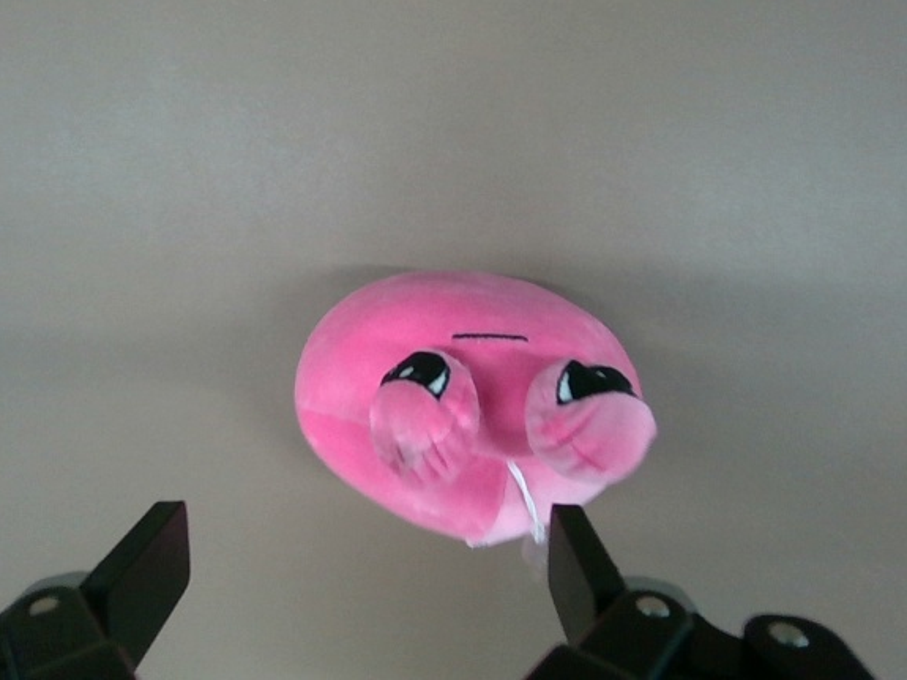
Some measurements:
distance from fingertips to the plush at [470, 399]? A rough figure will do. About 9 centimeters.
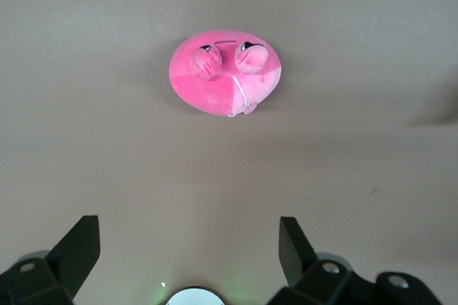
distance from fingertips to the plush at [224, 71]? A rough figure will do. About 33 centimeters.
